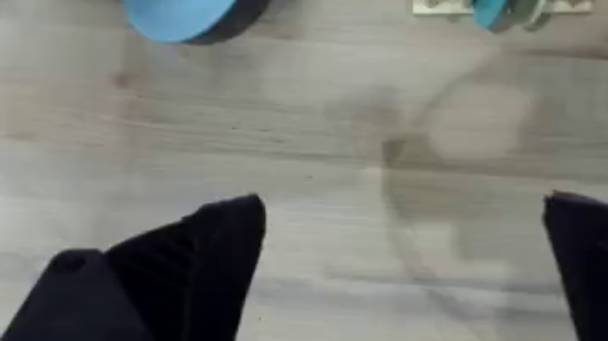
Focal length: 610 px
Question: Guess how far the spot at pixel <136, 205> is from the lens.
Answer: 50.8 cm

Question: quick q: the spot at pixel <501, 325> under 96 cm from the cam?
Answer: yes

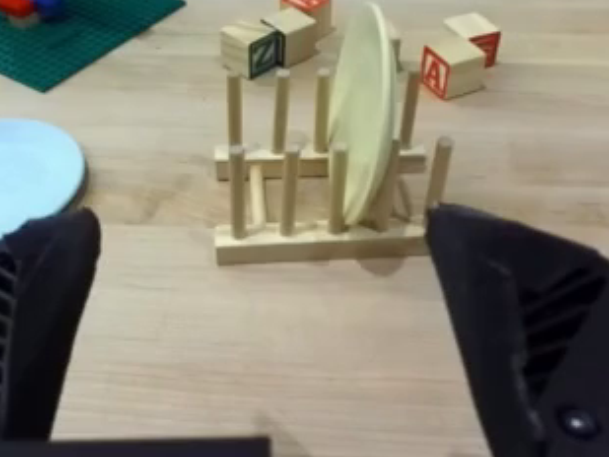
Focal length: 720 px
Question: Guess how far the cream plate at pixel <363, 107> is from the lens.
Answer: 36.0 cm

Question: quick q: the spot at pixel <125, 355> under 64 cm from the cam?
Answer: yes

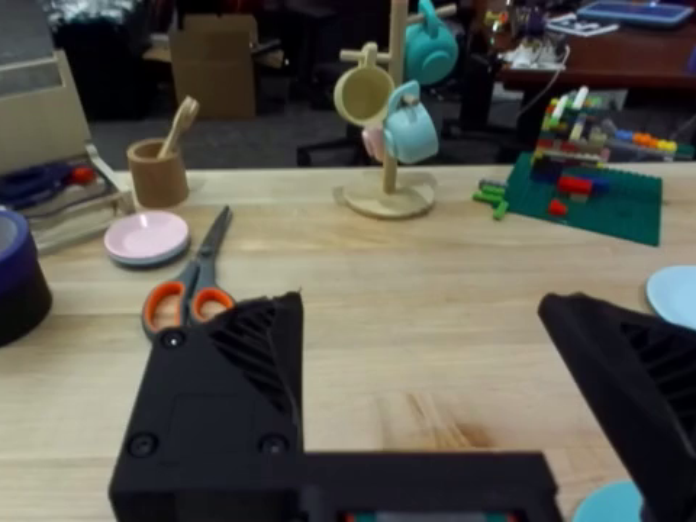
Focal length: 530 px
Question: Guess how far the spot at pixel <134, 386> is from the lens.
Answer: 37.2 cm

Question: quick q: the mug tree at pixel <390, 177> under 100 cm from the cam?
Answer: yes

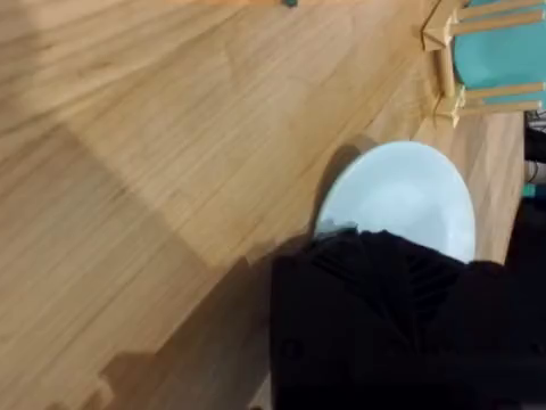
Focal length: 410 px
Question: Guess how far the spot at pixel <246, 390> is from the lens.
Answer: 16.5 cm

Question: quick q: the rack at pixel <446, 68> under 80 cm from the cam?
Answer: yes

